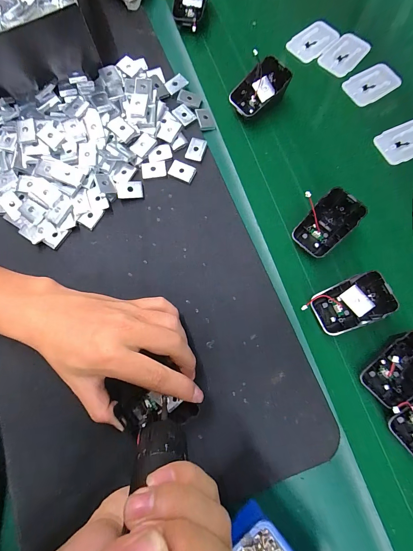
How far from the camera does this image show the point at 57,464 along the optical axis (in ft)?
0.821

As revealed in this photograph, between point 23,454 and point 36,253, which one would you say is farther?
point 36,253

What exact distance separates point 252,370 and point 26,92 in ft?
1.362

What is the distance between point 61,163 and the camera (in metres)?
0.297

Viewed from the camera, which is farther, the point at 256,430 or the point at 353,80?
the point at 353,80

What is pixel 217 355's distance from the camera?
27.0cm

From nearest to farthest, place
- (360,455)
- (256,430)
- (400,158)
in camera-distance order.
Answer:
(256,430) → (360,455) → (400,158)

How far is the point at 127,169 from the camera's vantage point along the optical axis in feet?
1.036

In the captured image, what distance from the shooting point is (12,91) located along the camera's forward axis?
0.319 m

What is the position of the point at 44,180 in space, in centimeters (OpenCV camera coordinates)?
(-17.7, -10.3, 29.4)

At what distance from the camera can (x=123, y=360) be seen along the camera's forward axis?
20.1 centimetres

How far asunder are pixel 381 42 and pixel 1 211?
1.054 meters

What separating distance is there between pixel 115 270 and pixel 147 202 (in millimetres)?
86

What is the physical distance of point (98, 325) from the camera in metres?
0.210

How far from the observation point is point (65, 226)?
29.5 centimetres

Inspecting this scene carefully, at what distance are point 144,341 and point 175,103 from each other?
0.956ft

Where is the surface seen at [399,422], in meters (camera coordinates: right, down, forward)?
(0.180, 0.137, 0.255)

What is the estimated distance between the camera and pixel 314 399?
259mm

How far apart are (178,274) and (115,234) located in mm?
86

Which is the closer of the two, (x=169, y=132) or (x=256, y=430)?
(x=256, y=430)

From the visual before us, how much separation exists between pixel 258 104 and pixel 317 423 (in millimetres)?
364

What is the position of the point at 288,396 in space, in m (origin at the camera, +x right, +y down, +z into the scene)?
(0.078, 0.116, 0.260)

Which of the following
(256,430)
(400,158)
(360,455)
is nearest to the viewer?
(256,430)
